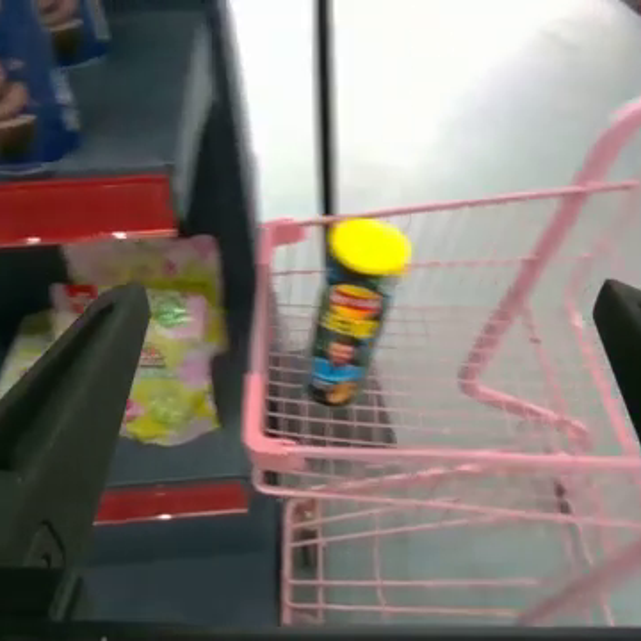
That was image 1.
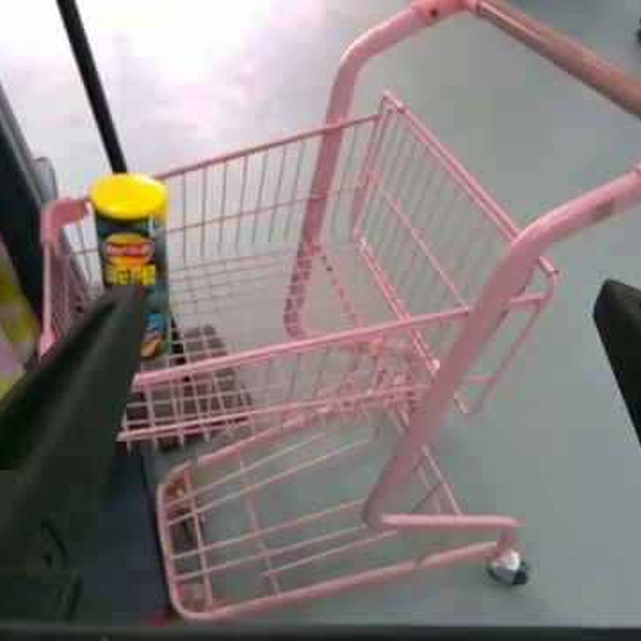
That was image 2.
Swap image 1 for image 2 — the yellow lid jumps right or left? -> left
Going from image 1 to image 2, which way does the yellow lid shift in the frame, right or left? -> left
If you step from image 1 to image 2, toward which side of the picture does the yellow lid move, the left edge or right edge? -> left edge
